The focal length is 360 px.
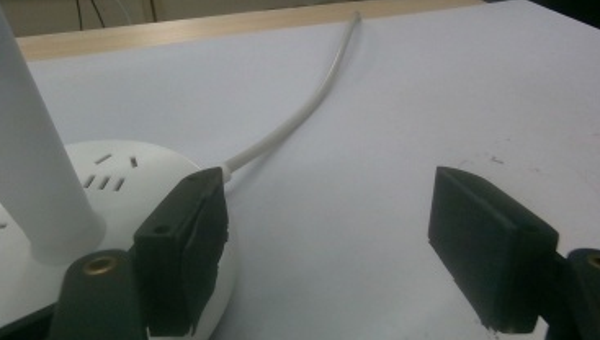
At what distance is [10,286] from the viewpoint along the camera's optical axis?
112 mm

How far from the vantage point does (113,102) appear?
9.40 inches

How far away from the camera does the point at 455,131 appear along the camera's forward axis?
0.25 meters

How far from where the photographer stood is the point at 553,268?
7.0 centimetres

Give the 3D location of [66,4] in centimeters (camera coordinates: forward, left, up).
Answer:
(108.6, 72.8, 51.8)

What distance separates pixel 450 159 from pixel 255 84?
14.8cm

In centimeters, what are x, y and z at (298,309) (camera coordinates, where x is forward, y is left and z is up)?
(14.7, 0.1, -5.8)

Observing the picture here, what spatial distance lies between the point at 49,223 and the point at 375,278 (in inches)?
5.02

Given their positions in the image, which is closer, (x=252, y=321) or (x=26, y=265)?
(x=26, y=265)

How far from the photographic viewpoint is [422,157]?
225mm

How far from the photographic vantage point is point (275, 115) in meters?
0.24

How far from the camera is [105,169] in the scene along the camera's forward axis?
0.15m

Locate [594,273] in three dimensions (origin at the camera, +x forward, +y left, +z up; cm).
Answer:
(6.4, -5.3, -1.9)

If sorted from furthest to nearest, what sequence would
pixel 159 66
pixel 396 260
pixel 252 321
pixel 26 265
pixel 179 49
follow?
pixel 179 49 > pixel 159 66 > pixel 396 260 > pixel 252 321 > pixel 26 265

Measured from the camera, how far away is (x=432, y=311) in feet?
0.50

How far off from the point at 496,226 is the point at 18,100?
0.377 ft

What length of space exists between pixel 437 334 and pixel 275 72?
0.21m

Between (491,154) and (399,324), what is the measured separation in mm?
142

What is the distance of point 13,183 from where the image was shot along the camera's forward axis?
0.10 meters

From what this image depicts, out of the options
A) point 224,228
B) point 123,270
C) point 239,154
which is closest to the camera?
point 123,270

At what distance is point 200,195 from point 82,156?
0.340ft

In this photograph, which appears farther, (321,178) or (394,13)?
(394,13)

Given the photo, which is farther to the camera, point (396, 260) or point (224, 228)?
point (396, 260)
